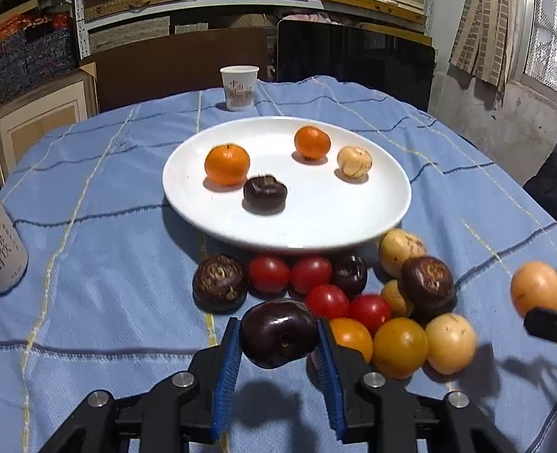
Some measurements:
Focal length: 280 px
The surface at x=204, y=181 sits 302 mm from the camera.
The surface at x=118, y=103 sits 1101 mm from the camera.
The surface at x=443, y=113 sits 1522 mm from the camera.
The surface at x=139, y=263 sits 224 mm from the camera.
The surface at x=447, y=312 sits 180 mm from the camera.
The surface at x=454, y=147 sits 444 mm from the camera.
